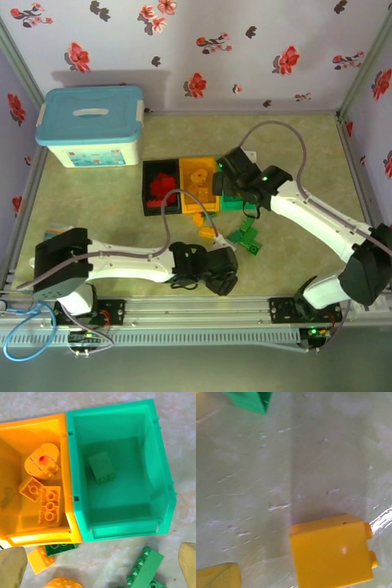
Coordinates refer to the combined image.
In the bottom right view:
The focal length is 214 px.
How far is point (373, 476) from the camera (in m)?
0.142
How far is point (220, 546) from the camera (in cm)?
13.0
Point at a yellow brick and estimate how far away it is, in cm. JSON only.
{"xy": [330, 554], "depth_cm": 10.6}
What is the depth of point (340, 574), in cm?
10.6
